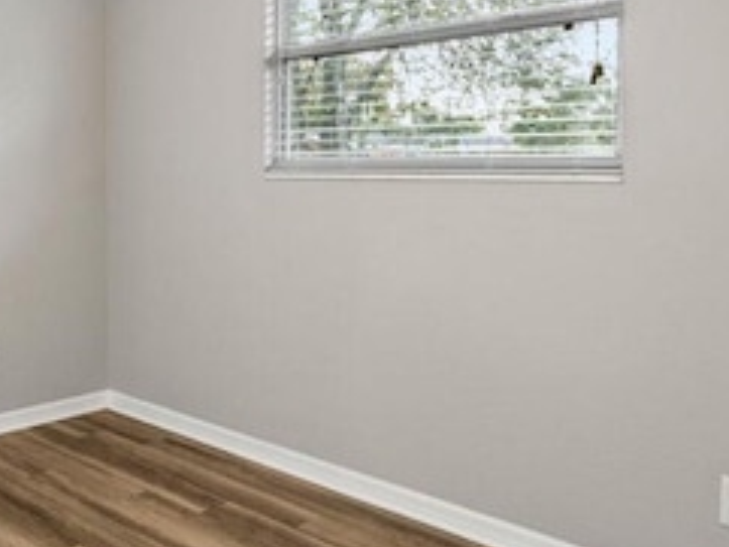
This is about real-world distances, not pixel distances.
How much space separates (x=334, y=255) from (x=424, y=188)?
0.47 m

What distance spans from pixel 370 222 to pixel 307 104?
1.92 feet

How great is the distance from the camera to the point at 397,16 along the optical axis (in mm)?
3129

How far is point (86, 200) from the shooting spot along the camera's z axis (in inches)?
160

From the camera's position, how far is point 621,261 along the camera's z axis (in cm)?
273

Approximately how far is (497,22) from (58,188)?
86.9 inches

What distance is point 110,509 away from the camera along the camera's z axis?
302cm

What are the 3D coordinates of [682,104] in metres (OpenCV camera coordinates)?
(0.84, -0.49, 2.59)

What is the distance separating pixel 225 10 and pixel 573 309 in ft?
6.13

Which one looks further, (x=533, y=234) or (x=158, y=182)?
(x=158, y=182)

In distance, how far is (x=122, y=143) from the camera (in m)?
4.05

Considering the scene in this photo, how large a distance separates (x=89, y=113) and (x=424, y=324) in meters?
2.03

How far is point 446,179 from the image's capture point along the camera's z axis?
3.03m

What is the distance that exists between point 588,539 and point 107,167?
8.67ft

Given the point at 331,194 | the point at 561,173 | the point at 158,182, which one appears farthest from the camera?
the point at 158,182

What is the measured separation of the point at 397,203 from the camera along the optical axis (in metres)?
3.15

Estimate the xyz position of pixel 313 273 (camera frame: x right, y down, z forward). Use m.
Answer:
(-0.22, -0.01, 3.42)

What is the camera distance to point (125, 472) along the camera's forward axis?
3.37 m

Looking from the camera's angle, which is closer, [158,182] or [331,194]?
[331,194]

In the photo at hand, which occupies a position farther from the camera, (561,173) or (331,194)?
(331,194)

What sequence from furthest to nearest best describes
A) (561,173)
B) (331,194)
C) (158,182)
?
(158,182) > (331,194) > (561,173)

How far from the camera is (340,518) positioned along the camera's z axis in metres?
3.15

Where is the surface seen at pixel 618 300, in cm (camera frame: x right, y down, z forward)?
(69, 6, 275)
